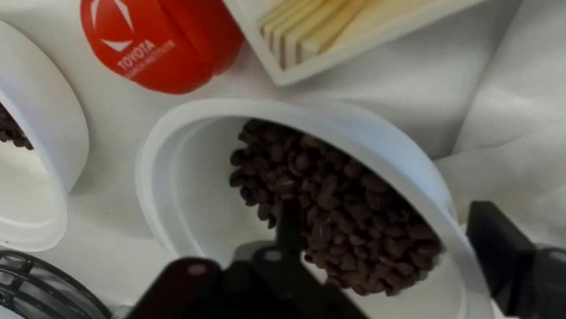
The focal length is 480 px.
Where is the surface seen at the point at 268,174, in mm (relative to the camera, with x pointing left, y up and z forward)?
(6, -7, 212)

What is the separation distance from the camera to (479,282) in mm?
149

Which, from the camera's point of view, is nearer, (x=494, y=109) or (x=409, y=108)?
(x=494, y=109)

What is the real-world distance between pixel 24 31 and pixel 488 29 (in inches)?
9.06

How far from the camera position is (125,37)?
16.9 cm

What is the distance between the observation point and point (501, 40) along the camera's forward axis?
15.9cm

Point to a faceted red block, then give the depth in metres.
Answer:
(162, 15), 0.159 metres

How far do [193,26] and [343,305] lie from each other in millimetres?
108

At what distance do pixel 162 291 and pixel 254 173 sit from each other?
0.116 metres

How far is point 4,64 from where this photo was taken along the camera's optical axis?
0.220 m

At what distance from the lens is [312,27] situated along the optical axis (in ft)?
0.432

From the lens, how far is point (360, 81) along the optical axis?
0.633 feet

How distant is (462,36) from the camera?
16.7 cm

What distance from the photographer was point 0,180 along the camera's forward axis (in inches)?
12.41

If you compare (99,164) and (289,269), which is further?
(99,164)

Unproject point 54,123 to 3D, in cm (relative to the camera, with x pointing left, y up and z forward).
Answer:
(11.1, 1.8, 23.7)

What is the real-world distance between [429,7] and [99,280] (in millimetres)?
371

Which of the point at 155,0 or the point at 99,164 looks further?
the point at 99,164
